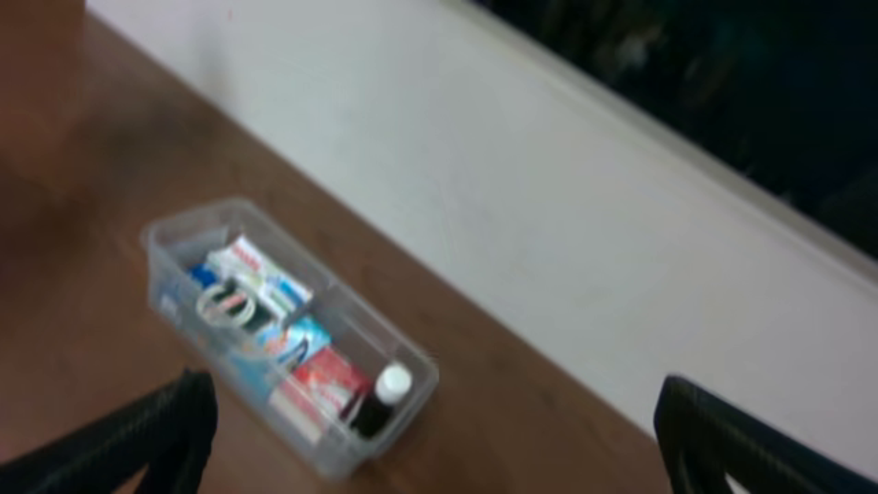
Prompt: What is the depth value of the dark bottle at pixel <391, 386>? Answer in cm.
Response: 41.5 cm

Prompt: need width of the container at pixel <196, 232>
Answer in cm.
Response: 15.5 cm

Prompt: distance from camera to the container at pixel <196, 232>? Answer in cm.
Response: 49.4 cm

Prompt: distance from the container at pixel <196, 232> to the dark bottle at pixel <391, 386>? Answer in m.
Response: 0.280 m

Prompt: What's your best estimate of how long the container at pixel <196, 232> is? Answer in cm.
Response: 32.0 cm

